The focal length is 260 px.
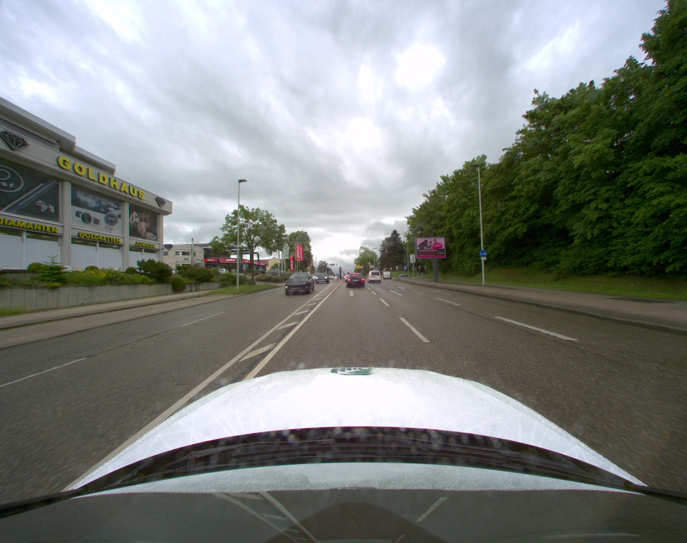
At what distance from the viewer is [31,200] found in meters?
17.8

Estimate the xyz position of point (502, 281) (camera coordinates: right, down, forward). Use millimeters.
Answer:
(15170, 1141, 25351)

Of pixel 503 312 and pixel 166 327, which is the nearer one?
pixel 166 327

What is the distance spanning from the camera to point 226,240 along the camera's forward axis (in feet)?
83.9

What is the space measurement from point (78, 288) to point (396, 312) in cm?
1890

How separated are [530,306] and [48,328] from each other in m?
18.1

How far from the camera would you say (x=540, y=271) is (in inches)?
868

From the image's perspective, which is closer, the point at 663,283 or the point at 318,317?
the point at 318,317

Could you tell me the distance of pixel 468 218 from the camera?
28.7m

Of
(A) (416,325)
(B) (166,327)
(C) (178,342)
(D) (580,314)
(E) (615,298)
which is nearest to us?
(C) (178,342)

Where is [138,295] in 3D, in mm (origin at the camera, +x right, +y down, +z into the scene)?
(-16200, 1958, 19822)

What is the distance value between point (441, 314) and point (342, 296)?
7.89m

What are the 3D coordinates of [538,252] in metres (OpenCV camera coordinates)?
(15.83, -1.41, 21.41)

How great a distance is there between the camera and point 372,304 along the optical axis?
12100 millimetres

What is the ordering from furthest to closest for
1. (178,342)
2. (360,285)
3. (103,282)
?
1. (360,285)
2. (103,282)
3. (178,342)

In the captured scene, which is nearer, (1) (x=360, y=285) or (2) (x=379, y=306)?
(2) (x=379, y=306)

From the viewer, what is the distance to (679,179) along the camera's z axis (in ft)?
38.8

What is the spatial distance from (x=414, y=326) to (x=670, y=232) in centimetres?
1380

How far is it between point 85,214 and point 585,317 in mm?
33162

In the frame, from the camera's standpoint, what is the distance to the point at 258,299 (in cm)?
1685

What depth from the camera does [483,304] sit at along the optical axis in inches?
462

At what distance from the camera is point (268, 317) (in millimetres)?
9113

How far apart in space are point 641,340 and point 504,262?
1004 inches
